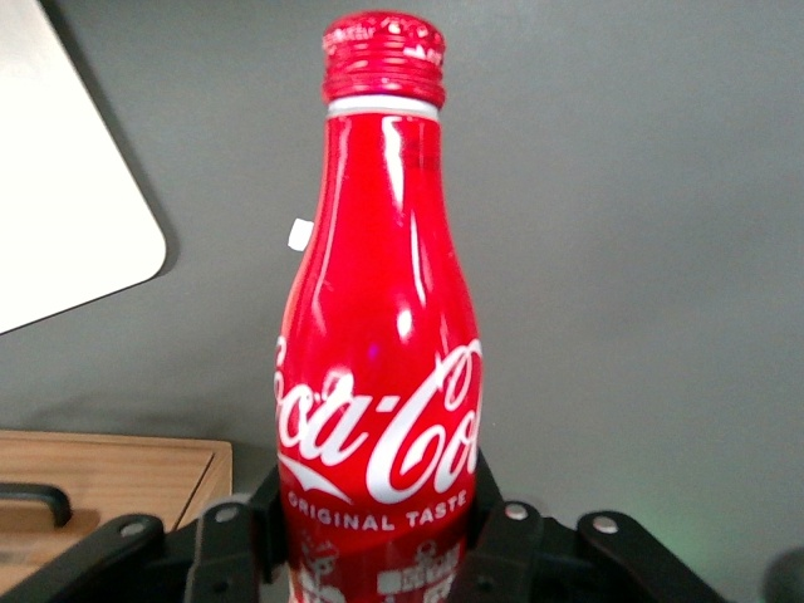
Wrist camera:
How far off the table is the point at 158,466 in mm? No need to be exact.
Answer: 53
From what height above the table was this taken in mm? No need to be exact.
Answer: 469
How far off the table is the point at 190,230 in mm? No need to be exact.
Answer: 0
